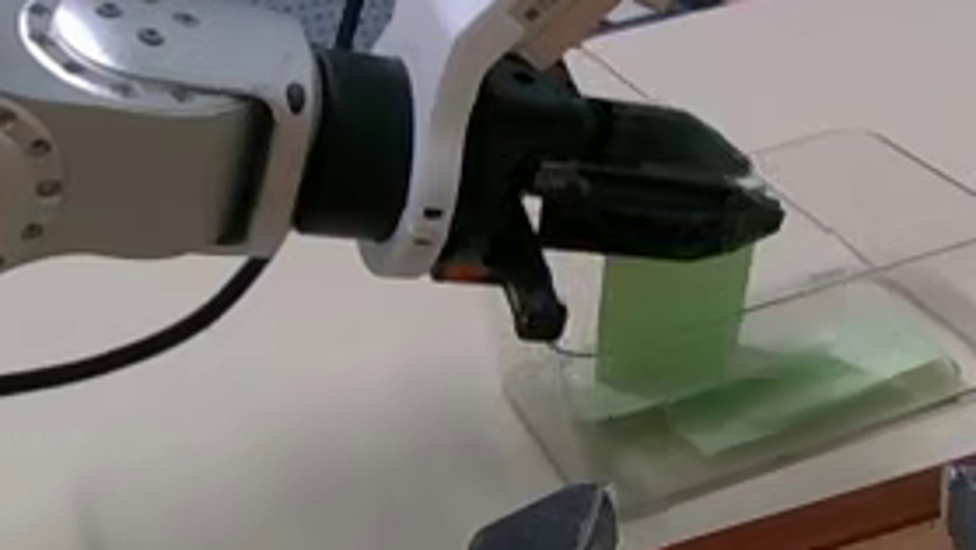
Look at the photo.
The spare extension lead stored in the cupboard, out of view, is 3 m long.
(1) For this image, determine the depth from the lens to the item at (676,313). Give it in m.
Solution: 0.403 m
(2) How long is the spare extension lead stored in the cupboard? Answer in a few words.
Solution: 3 m long
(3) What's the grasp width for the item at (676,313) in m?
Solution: 0.044 m
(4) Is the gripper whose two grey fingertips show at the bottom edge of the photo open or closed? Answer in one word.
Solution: Open
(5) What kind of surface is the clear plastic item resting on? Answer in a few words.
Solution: A white tabletop
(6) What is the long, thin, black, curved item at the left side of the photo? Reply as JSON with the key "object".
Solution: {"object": "cable"}
